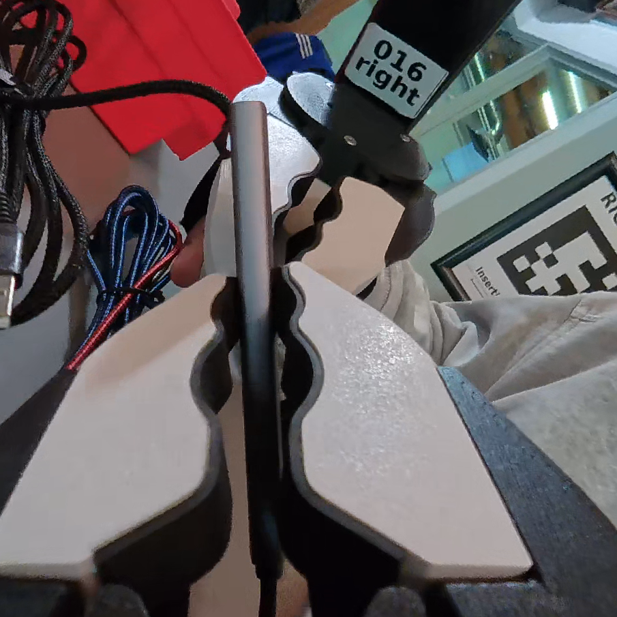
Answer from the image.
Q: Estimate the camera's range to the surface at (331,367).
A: Close to 94 millimetres.
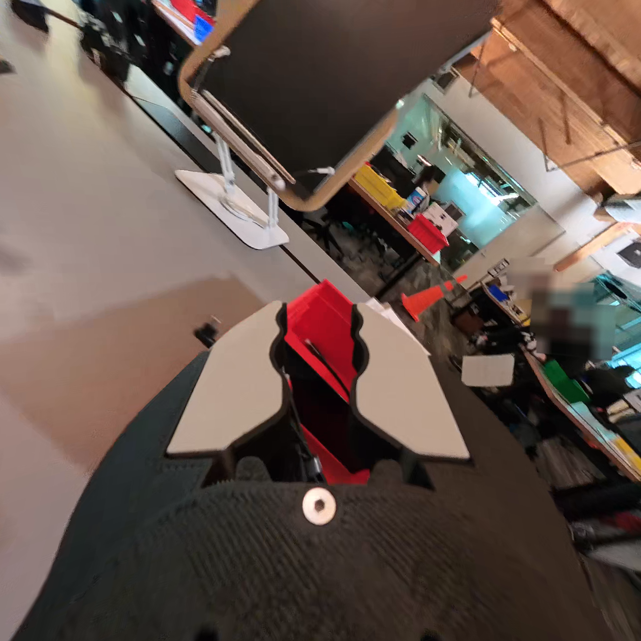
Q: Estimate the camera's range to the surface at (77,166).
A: Close to 379 millimetres.
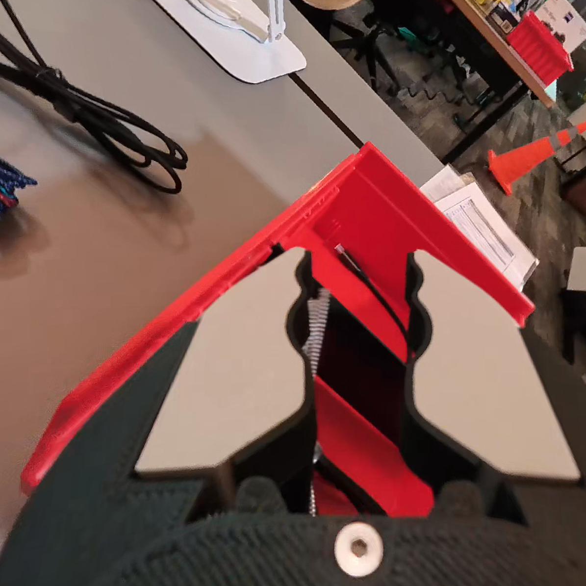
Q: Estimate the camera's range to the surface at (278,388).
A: Close to 80 millimetres.
